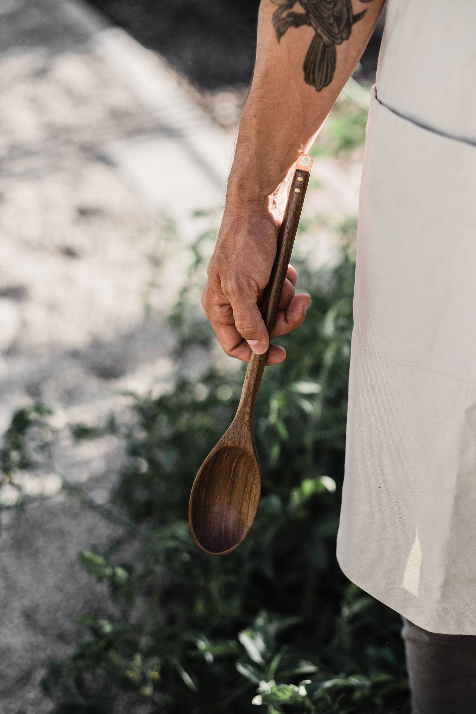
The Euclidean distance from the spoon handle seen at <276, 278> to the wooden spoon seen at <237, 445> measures 129mm.
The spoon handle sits 772mm from the camera.
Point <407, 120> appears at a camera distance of 698mm.
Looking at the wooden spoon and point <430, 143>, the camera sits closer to point <430, 143>.
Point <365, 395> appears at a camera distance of 750mm.
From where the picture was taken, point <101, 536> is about 1153mm away.
